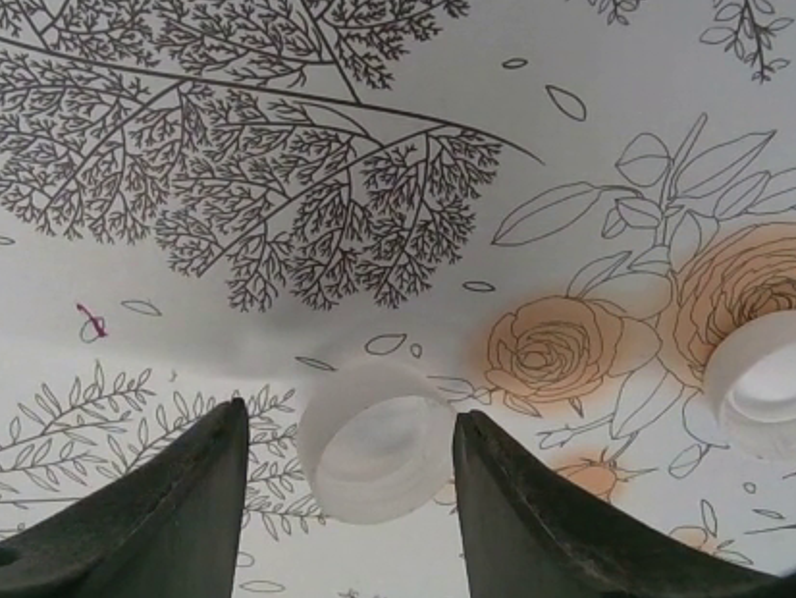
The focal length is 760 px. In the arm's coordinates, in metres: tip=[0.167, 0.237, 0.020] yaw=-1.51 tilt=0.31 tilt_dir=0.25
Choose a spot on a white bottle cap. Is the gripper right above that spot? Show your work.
White bottle cap: at (793, 384)
Spot straight below the gripper: (351, 407)
Offset right in the picture ≈ 0.085 m
Offset up in the picture ≈ 0.009 m
Picture right, in the arm's axes = (cos(yaw), sin(yaw)) = (cos(-1.51), sin(-1.51)) = (0.061, -0.998)
Picture up, in the arm's axes = (-sin(yaw), cos(yaw)) = (0.998, 0.061)
Move = offset right × picture right + offset up × picture up = 0.085 × (0.061, -0.998) + 0.009 × (0.998, 0.061) = (0.014, -0.084) m
Goal = tip + move = (0.167, 0.237) + (0.014, -0.084) = (0.181, 0.153) m
Length of the move = √(0.014² + (-0.084)²) = 0.085 m
Lined up (within 0.02 m)? 0.085 ≥ 0.02, so no
